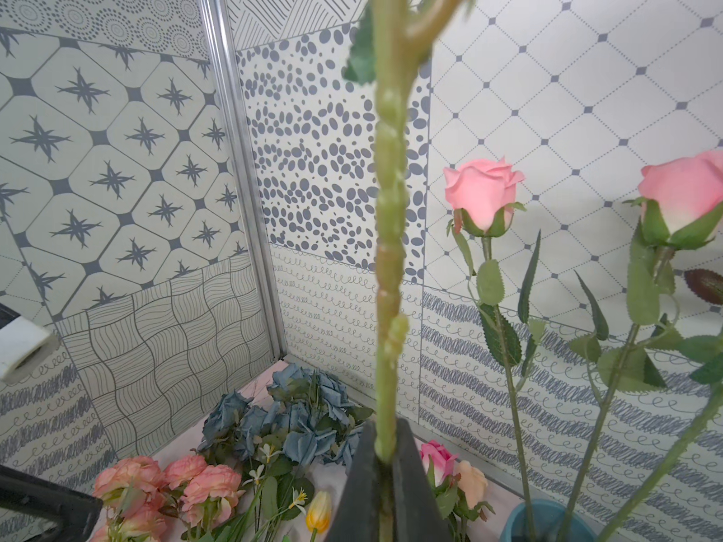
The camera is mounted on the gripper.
Measured from the camera, the spot at pixel (327, 123) is 0.480 m away.
From the viewpoint of this photo, the spot at pixel (217, 253) is 0.630 m away.
The spot at pixel (303, 29) sits 0.450 m from the camera.
The nearer to the camera, of the spot at pixel (651, 406) and the spot at pixel (719, 168), is the spot at pixel (719, 168).
As for the spot at pixel (498, 35) and the spot at pixel (155, 58), the farther away is the spot at pixel (155, 58).
The vector from the spot at pixel (651, 406) to the spot at pixel (217, 253) has a length of 0.713 m.
The spot at pixel (327, 123) lies at a distance from the spot at pixel (719, 168) of about 0.441 m.
Straight-line distance, the spot at pixel (498, 35) to the spot at pixel (155, 58): 0.504 m.
